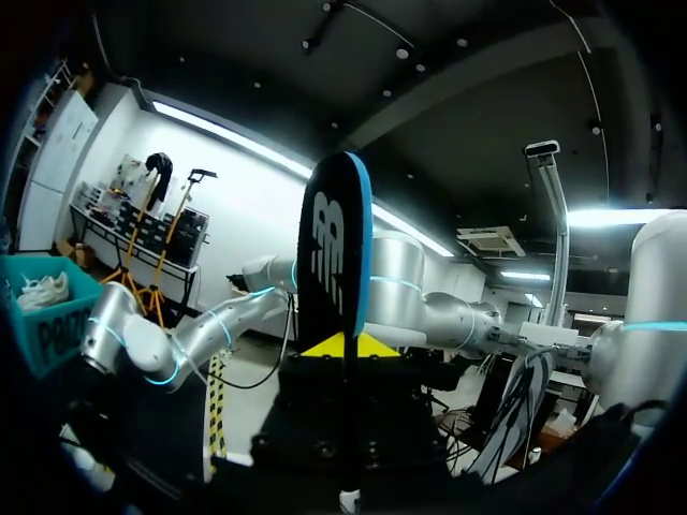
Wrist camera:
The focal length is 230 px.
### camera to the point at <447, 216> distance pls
Approximately 3850mm.

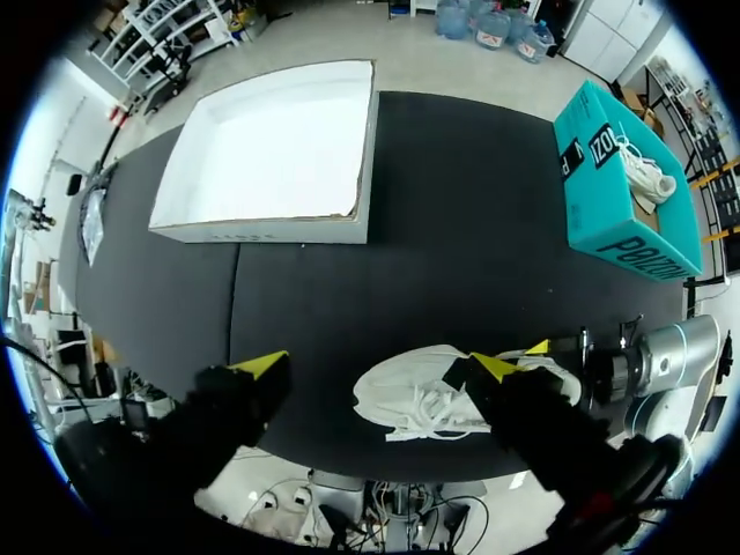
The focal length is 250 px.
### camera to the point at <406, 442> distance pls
Approximately 305mm.

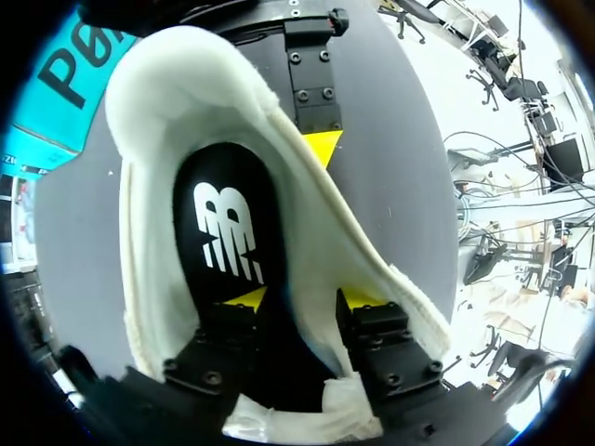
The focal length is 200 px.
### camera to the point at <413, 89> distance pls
Approximately 165mm.

